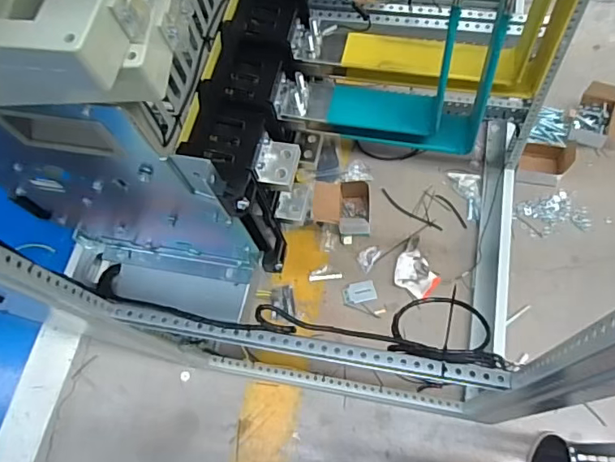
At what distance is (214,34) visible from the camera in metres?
0.622

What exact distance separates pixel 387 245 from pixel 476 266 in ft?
0.833

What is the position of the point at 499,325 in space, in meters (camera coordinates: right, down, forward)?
(0.481, 0.233, 1.254)

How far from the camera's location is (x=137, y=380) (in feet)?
4.423

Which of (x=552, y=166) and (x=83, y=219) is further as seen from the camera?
(x=552, y=166)

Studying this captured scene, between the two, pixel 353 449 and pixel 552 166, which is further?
pixel 552 166

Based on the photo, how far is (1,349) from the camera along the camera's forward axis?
1.459 metres

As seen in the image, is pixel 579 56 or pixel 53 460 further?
pixel 579 56

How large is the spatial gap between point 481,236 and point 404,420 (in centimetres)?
53.9

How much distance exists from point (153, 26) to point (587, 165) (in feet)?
4.830

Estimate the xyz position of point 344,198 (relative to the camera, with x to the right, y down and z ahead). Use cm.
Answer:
(11.2, -9.7, 148.9)

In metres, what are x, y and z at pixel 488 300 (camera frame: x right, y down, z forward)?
(0.475, 0.179, 1.318)

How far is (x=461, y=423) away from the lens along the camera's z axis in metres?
1.263

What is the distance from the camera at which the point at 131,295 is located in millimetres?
875

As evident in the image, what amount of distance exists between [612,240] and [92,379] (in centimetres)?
141.0

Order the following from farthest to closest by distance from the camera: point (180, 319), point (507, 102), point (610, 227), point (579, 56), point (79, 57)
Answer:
1. point (579, 56)
2. point (610, 227)
3. point (507, 102)
4. point (180, 319)
5. point (79, 57)

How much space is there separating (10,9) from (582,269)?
1348 millimetres

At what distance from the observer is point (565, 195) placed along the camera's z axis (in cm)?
144.9

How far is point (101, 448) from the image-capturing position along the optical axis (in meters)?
1.308

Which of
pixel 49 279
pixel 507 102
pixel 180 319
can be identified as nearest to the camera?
pixel 49 279

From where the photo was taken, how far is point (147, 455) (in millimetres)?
1279

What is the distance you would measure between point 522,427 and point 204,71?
3.717ft

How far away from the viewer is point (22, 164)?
0.641m
